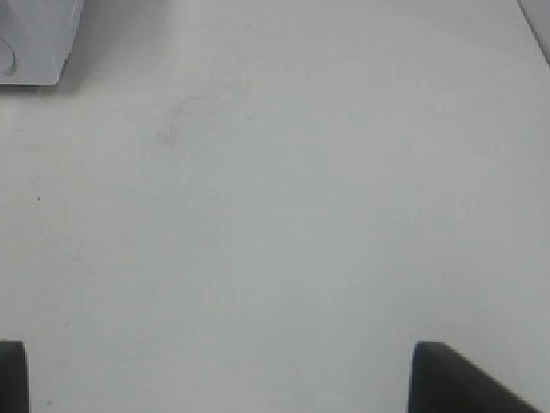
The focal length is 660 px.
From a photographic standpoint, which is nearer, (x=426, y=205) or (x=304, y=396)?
(x=304, y=396)

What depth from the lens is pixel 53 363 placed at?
0.371 metres

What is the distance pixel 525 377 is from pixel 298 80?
285 millimetres

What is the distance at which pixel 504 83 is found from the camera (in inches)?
22.27

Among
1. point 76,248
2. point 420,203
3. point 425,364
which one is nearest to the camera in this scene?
point 425,364

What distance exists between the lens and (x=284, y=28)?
599 millimetres

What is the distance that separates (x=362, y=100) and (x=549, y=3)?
206 mm

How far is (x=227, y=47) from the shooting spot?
57.5 centimetres

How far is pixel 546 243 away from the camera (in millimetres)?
454

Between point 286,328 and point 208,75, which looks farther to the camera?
point 208,75

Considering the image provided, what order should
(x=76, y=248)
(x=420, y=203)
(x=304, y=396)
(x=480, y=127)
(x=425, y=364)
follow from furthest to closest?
(x=480, y=127) > (x=420, y=203) > (x=76, y=248) > (x=304, y=396) > (x=425, y=364)

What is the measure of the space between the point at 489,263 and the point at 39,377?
28.5 cm

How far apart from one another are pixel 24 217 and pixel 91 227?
1.82 inches

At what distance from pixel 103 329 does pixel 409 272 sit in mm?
194

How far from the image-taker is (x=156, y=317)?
1.293 feet

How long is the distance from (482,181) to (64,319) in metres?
0.302

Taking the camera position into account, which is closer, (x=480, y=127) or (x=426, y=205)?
(x=426, y=205)

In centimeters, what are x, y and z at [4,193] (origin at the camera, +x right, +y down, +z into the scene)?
(-18.8, -0.9, 45.0)

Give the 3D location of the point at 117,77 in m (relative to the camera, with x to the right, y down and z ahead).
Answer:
(-0.129, -0.106, 0.539)

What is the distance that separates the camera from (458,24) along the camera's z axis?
0.618 m

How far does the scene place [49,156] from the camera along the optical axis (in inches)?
18.75

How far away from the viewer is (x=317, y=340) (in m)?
0.392

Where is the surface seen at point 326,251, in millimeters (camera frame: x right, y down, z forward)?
(34, 29, 436)
